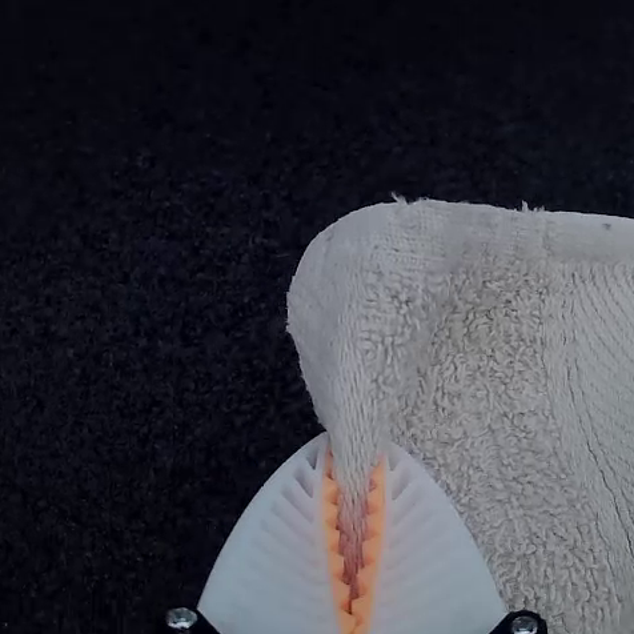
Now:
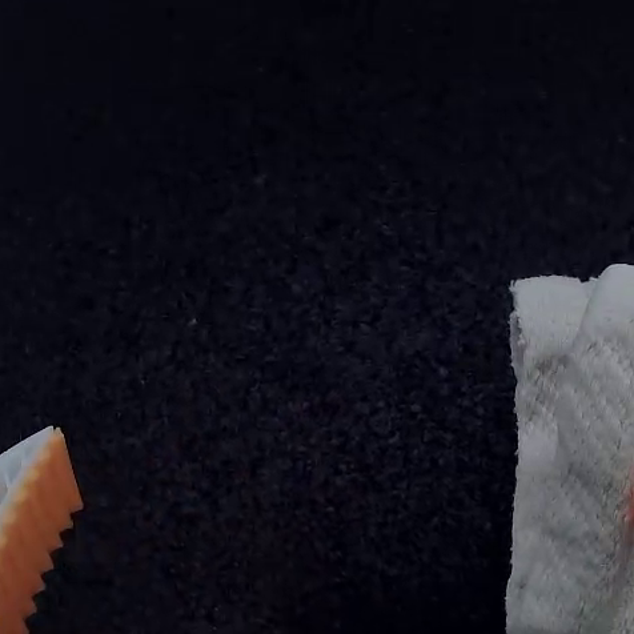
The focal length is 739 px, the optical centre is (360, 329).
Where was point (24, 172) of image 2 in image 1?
out of view
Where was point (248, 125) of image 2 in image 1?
out of view
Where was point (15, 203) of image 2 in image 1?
out of view
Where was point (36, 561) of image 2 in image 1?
on the gripper
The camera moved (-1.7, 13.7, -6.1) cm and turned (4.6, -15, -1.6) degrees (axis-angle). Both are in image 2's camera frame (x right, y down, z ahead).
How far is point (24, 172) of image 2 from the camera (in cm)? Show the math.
In image 1: out of view, so can't triangulate
Depth by eye: about 23.7 cm
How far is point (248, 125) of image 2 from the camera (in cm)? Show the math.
In image 1: out of view, so can't triangulate
Depth by eye: about 22.3 cm
